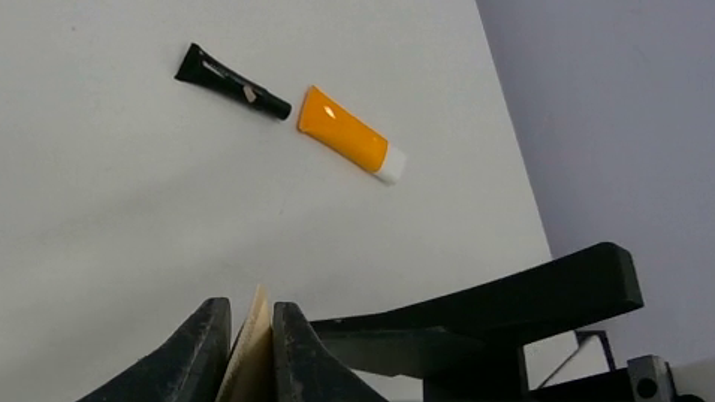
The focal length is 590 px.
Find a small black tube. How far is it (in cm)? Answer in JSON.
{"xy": [201, 70], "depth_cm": 42.9}
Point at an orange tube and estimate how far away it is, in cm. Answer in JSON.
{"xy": [328, 123], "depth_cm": 49.5}
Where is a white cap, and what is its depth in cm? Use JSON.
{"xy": [394, 162], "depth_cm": 54.0}
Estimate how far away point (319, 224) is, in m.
0.50
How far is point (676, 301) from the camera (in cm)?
68.0
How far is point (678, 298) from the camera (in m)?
0.68
